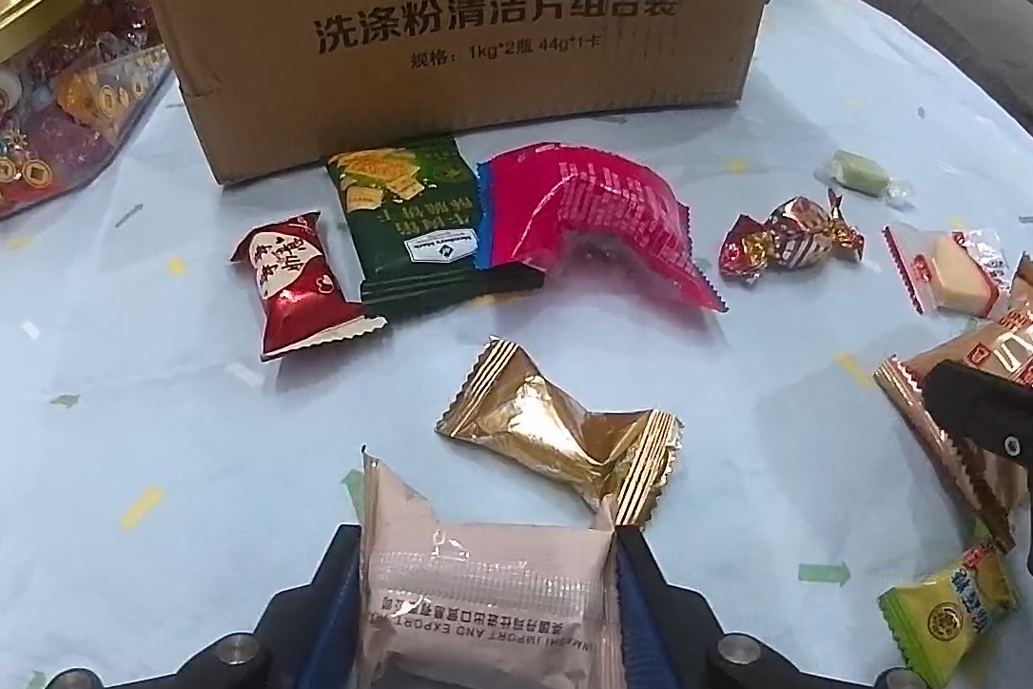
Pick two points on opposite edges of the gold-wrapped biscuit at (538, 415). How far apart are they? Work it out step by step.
Real span: about 5.5 cm
Opposite edges: (467, 379), (666, 480)
Span in pixels = sqrt((666 - 467)^2 + (480 - 379)^2) = 223 px
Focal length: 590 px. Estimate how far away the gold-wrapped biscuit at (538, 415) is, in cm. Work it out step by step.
Depth = focal length * real span / span in pixels = 590 * 5.5 / 223 = 14.6 cm
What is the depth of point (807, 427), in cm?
14.1
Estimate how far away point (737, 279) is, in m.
0.170
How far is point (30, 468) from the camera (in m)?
0.143
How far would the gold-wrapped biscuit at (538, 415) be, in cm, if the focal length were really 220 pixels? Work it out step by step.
Depth = focal length * real span / span in pixels = 220 * 5.5 / 223 = 5.4 cm
